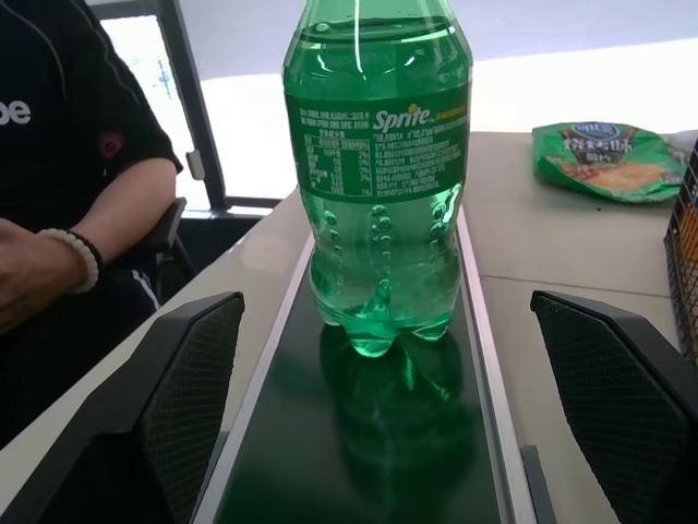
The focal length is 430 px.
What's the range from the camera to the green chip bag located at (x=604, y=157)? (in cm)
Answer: Its depth is about 45 centimetres.
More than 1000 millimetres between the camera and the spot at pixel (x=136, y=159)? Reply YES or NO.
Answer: NO
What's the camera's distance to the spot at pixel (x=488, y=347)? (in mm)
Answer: The camera is 181 millimetres from the spot at pixel (x=488, y=347).
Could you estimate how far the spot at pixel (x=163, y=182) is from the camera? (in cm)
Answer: It's about 62 centimetres away.
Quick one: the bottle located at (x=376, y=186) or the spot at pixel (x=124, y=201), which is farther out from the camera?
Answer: The more distant is the spot at pixel (x=124, y=201).
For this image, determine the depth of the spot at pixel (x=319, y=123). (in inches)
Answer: Somewhere near 5 inches.
